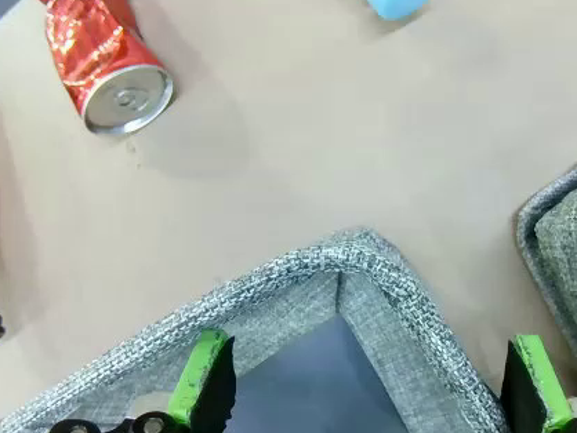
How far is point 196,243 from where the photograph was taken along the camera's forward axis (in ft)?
0.837

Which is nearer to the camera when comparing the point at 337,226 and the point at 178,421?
the point at 178,421

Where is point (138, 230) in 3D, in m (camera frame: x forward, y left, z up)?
(0.263, 0.081, -0.007)

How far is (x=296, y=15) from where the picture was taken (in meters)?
0.265

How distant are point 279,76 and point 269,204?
0.230ft

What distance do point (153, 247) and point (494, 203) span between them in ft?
0.582

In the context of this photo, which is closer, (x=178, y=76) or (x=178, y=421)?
(x=178, y=421)

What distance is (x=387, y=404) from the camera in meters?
0.222

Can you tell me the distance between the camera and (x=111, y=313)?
0.259 metres

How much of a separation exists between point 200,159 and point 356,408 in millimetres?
150

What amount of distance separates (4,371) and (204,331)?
0.211 meters

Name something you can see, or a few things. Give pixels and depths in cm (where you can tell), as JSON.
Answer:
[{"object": "BOTTLE basket", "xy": [356, 284]}, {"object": "shiny red crushed can", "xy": [101, 35], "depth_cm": 23.6}]

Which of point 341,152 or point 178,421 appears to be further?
point 341,152

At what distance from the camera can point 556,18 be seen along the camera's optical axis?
0.781 feet

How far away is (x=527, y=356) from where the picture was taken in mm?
116

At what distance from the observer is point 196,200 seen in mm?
259

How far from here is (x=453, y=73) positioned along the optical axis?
0.244m

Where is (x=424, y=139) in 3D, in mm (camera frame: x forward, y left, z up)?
(242, -68, 39)
